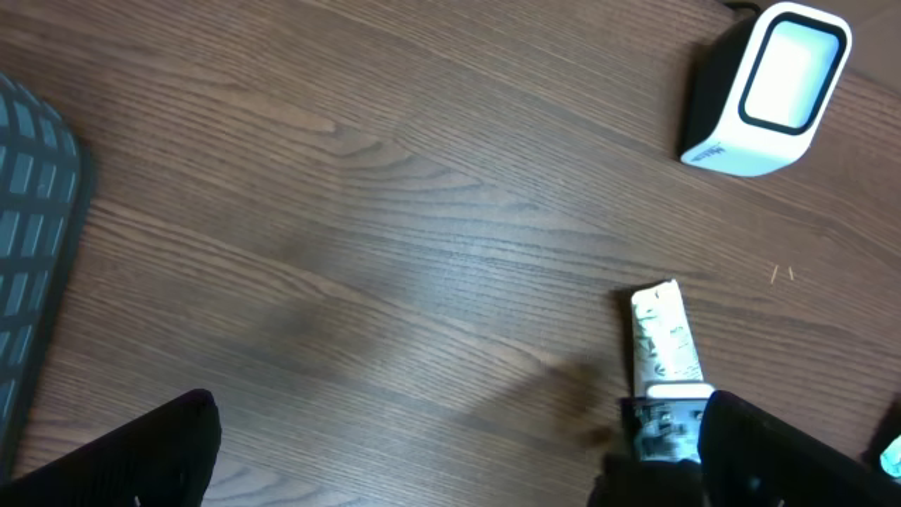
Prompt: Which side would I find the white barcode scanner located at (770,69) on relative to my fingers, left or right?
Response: right

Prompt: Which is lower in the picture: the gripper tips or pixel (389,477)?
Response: pixel (389,477)

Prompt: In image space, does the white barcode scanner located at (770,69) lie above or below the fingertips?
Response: above

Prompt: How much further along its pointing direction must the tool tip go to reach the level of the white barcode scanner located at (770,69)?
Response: about 0.318 meters

